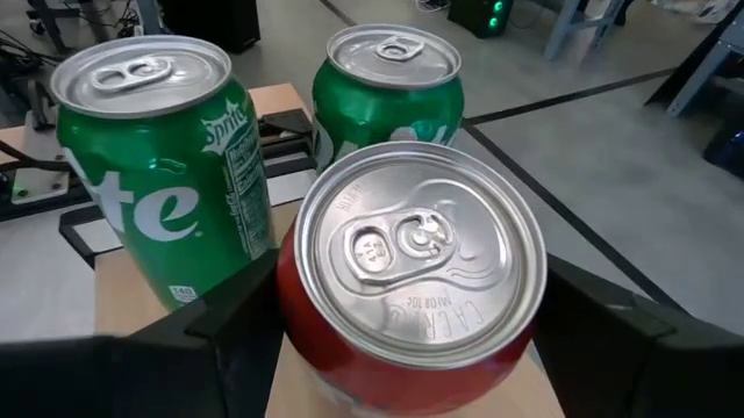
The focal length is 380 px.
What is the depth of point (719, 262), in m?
1.56
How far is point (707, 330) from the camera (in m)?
0.06
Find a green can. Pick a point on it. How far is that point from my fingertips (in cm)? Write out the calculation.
Where the fingertips would meet: pixel (407, 272), depth ~ 10.9 cm
Green can: pixel (158, 128), depth ~ 11.4 cm
Ahead = object depth - fingertip depth = 11.4 - 10.9 = 0.5 cm
Right of the fingertips ~ -7.5 cm
Down from the fingertips ~ -4.3 cm
Distance = sqrt(ahead**2 + right**2 + down**2) = sqrt(0.5**2 + (-7.5)**2 + (-4.3)**2) = 8.7 cm
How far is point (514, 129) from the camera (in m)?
2.13
